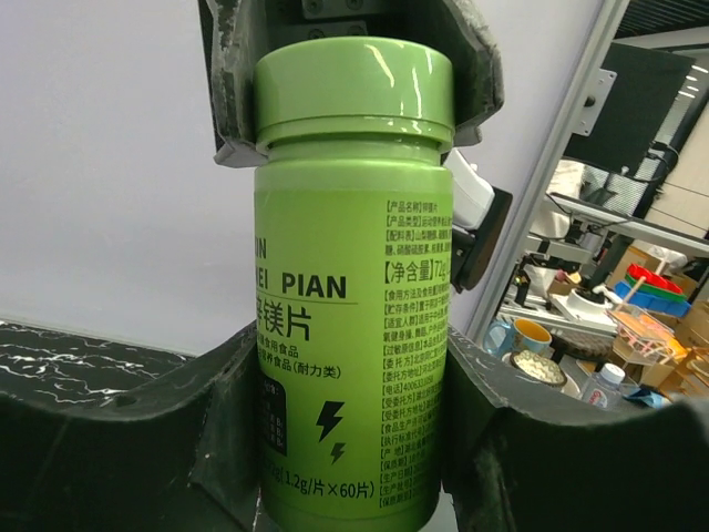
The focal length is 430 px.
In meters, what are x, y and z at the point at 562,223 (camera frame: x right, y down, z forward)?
(0.420, -0.095, 0.875)

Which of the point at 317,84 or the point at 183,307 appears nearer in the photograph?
the point at 317,84

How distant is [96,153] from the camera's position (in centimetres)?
69.2

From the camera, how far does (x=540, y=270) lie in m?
1.296

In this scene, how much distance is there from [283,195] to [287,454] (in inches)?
2.31

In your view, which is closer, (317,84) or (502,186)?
(317,84)

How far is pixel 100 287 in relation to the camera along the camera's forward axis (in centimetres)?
78.6

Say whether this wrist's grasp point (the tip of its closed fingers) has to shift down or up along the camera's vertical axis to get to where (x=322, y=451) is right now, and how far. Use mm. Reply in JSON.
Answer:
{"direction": "down", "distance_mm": 21}

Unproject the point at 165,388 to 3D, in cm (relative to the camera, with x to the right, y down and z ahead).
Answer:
(-3.7, 2.3, 8.3)

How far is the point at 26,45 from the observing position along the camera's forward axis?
0.628 m

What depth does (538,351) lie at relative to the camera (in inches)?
35.28

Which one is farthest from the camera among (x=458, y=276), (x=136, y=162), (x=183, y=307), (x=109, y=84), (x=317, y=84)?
(x=183, y=307)

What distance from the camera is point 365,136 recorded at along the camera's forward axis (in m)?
0.087

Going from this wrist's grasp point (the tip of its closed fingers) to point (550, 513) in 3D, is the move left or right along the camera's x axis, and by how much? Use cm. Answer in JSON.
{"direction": "right", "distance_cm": 3.0}

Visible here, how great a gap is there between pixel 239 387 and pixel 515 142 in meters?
0.710

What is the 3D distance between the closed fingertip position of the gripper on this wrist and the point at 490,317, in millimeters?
721

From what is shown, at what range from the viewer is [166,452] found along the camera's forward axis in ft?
0.204

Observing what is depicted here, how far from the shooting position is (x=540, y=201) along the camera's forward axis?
73.2cm

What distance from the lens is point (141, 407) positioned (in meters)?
0.071

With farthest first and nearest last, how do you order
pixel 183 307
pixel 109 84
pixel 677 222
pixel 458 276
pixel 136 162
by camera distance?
1. pixel 677 222
2. pixel 183 307
3. pixel 136 162
4. pixel 109 84
5. pixel 458 276

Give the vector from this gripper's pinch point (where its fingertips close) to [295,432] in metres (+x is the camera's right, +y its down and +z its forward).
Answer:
(-0.012, 0.017, -0.053)

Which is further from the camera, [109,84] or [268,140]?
[109,84]

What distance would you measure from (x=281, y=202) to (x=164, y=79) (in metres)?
0.683

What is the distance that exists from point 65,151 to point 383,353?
2.590 ft

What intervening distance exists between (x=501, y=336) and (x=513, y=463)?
96.2cm

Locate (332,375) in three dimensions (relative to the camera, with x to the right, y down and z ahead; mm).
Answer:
(-5, 22, 92)

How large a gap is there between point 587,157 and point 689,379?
2291 mm
